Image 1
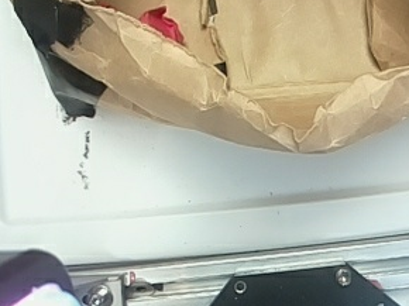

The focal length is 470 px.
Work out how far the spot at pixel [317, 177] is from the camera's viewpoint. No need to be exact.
The camera is 11 in from the spot at pixel [317, 177].
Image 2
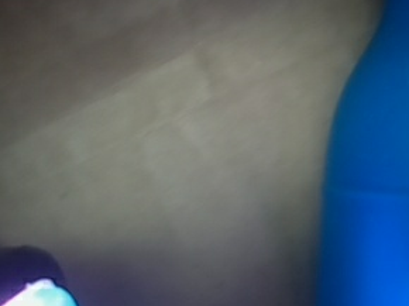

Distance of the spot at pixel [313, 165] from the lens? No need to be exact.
Approximately 4 in.
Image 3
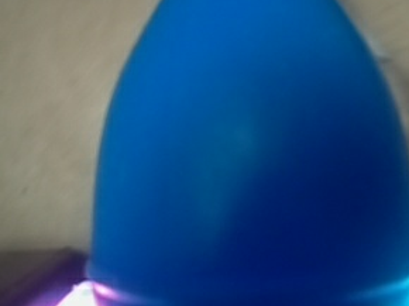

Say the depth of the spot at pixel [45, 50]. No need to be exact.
About 3 in from the camera.
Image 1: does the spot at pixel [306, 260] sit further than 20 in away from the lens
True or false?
False.
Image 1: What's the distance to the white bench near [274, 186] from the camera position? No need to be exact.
I'd say 11 in.
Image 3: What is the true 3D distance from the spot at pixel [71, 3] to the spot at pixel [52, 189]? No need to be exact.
It comes to 1 in.
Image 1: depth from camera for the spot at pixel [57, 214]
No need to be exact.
About 12 in from the camera.
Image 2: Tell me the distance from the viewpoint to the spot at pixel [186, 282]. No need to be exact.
The depth is 4 in.
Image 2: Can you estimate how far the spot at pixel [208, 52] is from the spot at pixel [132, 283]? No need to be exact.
About 2 in.
